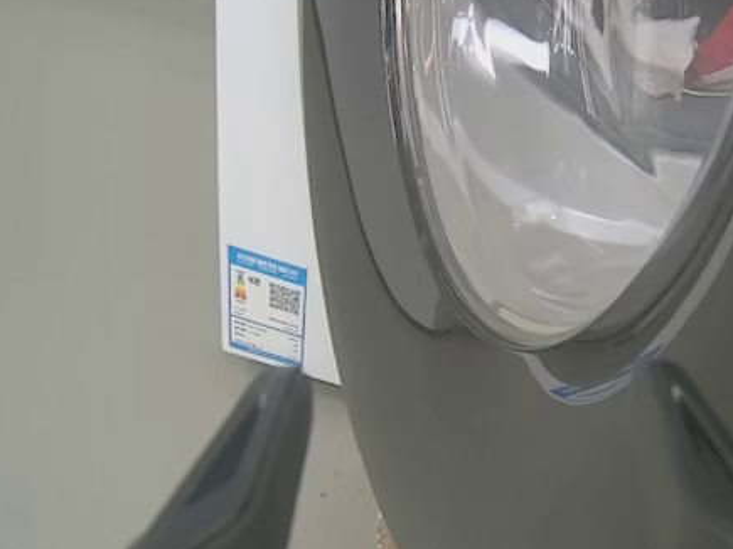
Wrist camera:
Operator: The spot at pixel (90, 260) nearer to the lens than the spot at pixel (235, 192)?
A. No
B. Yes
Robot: A.
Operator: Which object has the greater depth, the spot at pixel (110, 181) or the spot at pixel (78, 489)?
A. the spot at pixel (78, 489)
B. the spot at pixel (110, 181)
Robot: B.
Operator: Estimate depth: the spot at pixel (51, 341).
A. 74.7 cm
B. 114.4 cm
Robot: A.
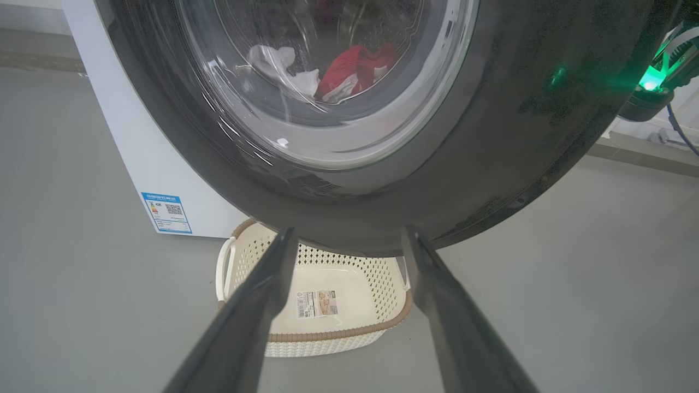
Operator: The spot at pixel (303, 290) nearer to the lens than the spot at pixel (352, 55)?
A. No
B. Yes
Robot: A.
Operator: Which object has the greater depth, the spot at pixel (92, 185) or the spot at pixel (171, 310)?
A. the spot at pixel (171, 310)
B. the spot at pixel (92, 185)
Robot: B.
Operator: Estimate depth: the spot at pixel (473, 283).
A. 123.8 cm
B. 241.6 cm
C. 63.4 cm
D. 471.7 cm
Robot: C.
